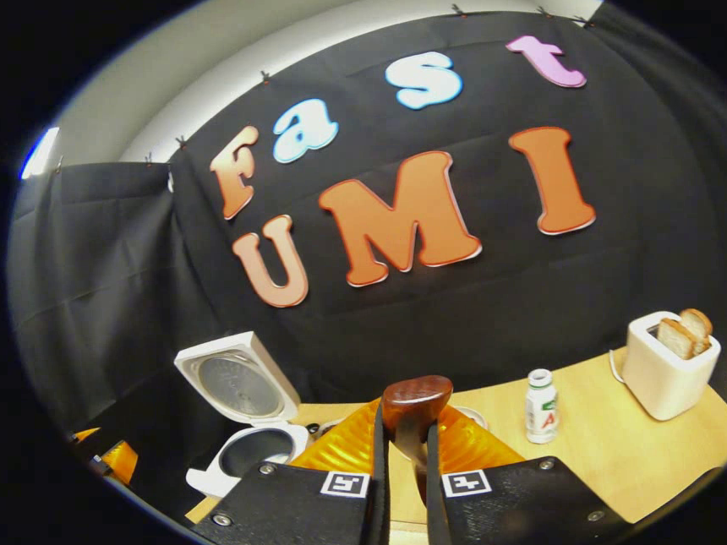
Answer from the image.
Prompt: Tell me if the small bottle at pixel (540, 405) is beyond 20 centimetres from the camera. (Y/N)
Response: Y

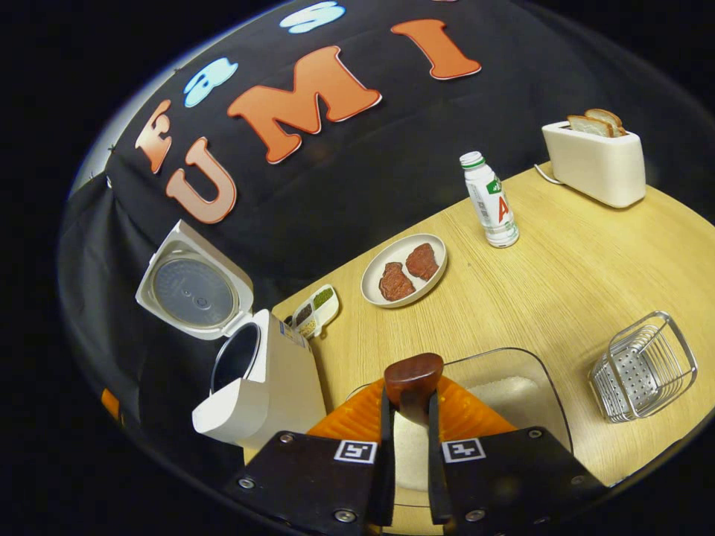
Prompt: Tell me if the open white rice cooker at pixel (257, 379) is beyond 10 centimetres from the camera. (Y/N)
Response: Y

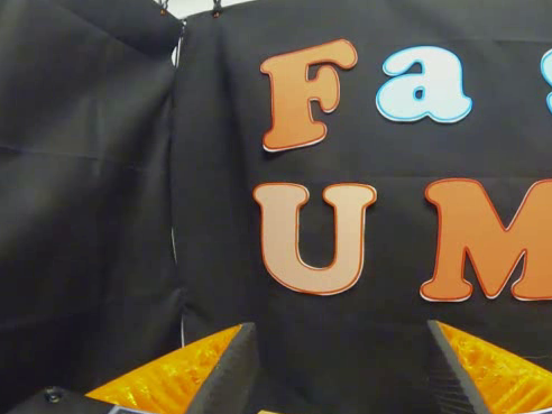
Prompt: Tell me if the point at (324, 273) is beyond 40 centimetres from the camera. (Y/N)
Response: Y

